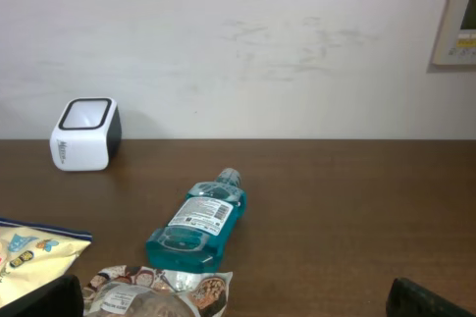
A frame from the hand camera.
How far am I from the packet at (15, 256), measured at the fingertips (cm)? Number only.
29
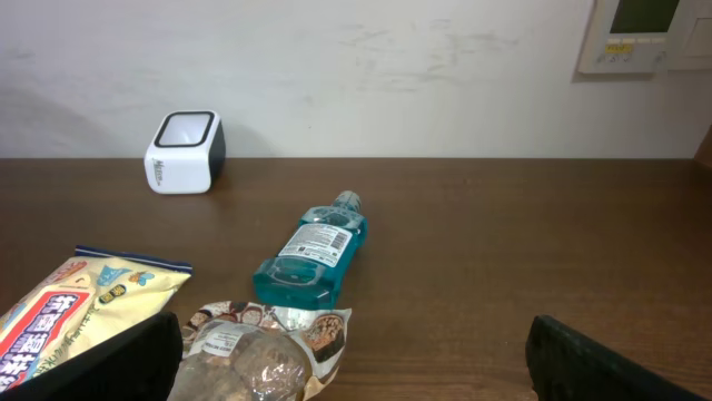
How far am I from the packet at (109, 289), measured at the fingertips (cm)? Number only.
29
